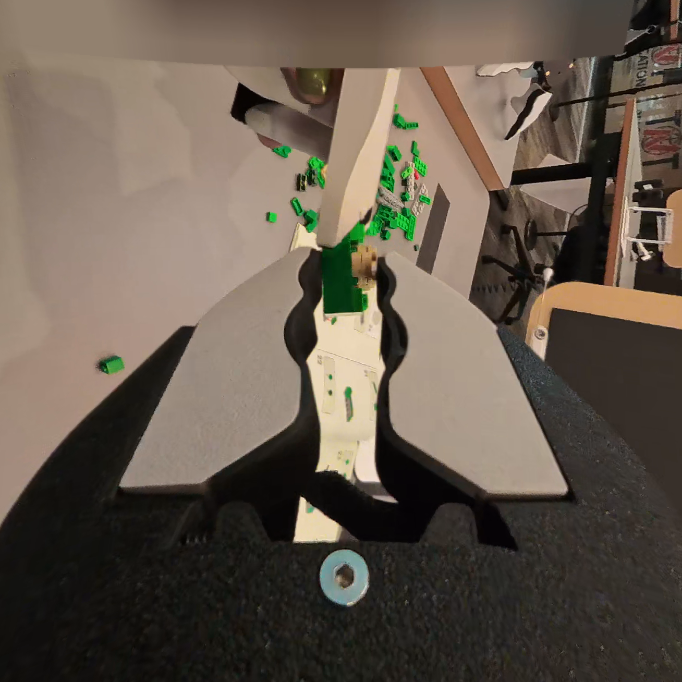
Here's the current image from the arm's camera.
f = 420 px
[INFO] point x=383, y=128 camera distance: 0.118 metres
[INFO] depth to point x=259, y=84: 0.122 metres
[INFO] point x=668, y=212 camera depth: 1.624 metres
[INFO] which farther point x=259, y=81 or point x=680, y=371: point x=680, y=371
